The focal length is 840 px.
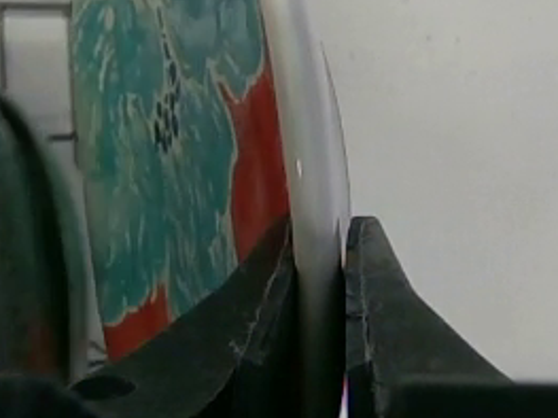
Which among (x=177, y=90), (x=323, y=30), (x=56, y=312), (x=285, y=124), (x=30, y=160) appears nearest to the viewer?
(x=285, y=124)

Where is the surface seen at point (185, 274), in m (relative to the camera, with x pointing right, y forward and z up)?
(-0.021, 0.194, -0.014)

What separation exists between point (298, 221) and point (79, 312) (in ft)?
0.535

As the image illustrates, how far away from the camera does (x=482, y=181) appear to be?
1.634 feet

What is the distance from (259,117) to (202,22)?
0.032 metres

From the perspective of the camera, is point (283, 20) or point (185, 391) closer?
point (185, 391)

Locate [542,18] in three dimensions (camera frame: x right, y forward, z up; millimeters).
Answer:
(167, 508, 121)

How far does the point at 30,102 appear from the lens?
41.0 cm

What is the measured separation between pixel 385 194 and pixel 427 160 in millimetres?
34

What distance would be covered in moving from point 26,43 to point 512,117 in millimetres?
283

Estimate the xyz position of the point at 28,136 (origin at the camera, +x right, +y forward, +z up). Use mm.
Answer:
(-88, 302, 26)

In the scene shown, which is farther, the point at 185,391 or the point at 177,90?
the point at 177,90

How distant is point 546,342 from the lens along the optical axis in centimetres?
51.9

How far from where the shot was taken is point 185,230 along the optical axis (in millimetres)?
192

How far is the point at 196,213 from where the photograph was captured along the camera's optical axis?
0.185 metres

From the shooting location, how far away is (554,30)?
0.511 meters

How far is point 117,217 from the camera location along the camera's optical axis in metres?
0.237

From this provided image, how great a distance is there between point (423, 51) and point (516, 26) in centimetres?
7.0

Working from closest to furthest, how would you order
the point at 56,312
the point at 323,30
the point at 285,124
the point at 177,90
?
the point at 285,124 → the point at 177,90 → the point at 56,312 → the point at 323,30

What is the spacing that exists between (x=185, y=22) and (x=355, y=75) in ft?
0.978

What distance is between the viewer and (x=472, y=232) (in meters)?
0.497

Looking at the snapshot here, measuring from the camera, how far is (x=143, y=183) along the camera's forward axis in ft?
0.709
